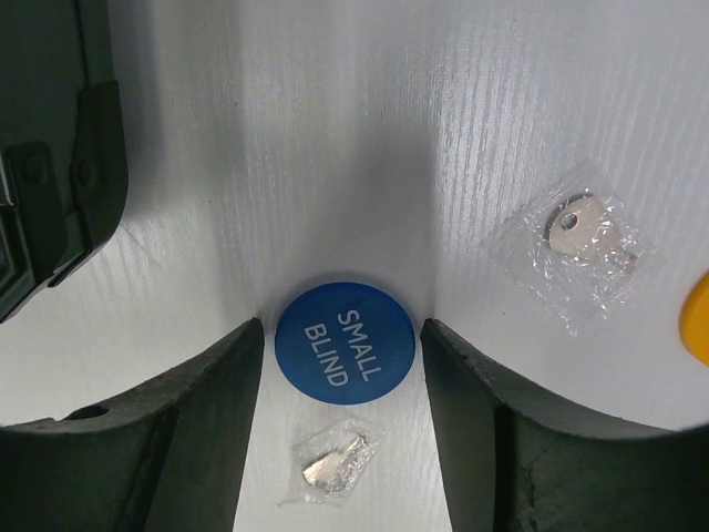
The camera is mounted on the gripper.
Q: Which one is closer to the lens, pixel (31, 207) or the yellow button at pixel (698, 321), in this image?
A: Pixel (31, 207).
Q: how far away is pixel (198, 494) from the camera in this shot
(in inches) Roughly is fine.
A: Around 3in.
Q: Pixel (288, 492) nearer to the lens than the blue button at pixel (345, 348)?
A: No.
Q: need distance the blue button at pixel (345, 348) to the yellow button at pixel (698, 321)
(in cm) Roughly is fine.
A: Around 12cm.
